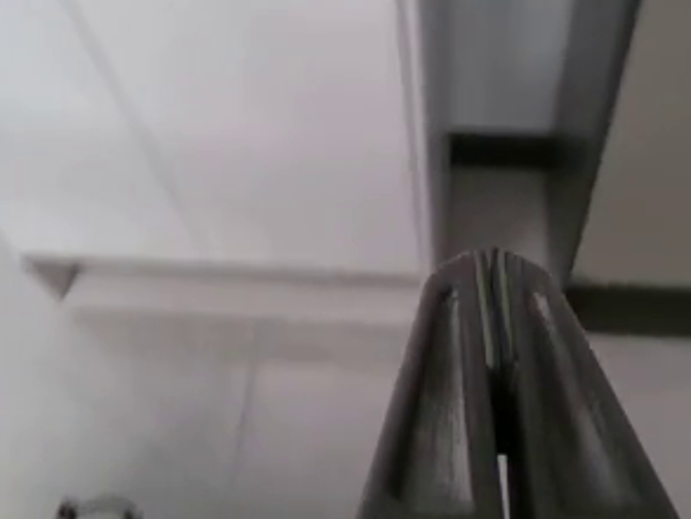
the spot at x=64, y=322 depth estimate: 115 centimeters.
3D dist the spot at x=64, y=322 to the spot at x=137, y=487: 26 centimeters.
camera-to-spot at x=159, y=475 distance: 106 centimeters.
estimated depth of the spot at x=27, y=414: 111 centimeters.
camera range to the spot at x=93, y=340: 114 centimeters.
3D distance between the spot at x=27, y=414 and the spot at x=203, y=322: 27 centimeters.
